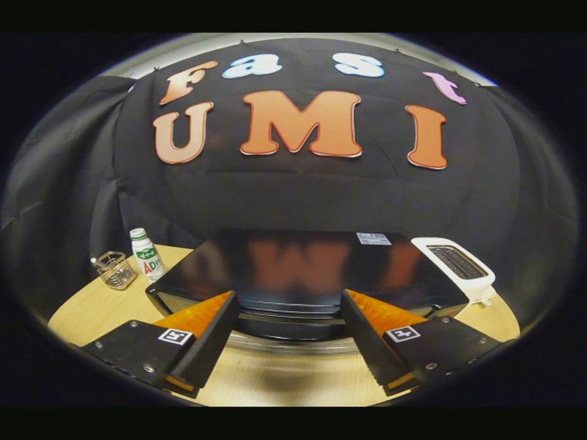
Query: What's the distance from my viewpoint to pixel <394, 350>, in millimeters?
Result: 65 mm
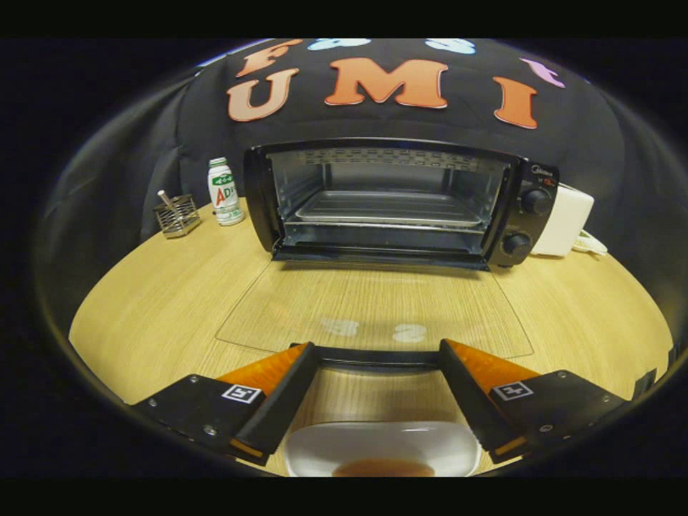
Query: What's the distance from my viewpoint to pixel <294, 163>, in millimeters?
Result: 289 mm
